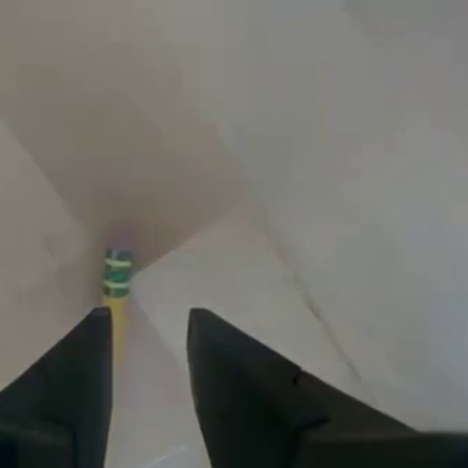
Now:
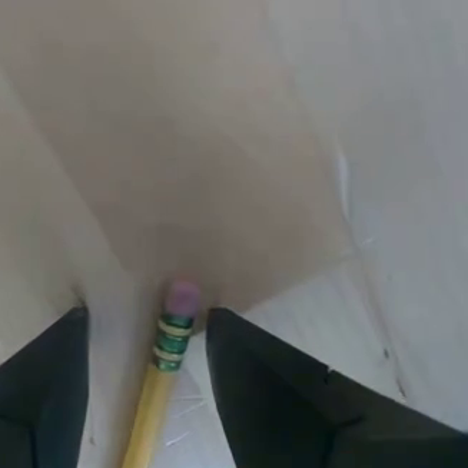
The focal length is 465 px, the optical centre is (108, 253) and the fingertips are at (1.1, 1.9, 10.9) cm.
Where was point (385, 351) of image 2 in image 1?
[293, 278]
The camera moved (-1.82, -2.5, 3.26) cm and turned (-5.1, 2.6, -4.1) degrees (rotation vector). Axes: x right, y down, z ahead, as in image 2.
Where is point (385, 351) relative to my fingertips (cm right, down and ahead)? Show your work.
Same point in image 1: (293, 278)
Lens distortion: small
Corrected for the turn = (293, 278) rotated by (5.1, -2.6, 4.1) degrees = (268, 249)
Disparity in x = 268 - 385 = -117 px
Pixels from centre = 268 - 108 = 160 px
Depth = (focal length · move right - pixels from centre · move ahead) / disparity = (465 · (-1.82) - 160 · 3.26) / (-117) = (-846.3 - 521.6) / (-117) = -1367.9 / (-117) = 11.7 cm
Right of the camera = (x - centre x) · depth / focal length = (385 - 108) · 11.7 / 465 = 7.0 cm
Down from the camera = (y - centre y) · depth / focal length = (351 - 253) · 11.7 / 465 = 2.5 cm
Offset = (right, down, depth) - fingertips = (7.0, 2.5, 11.7) - (1.1, 1.9, 10.9) = (5.9, 0.6, 0.8) cm
Would closing now pinch that exact spot? no
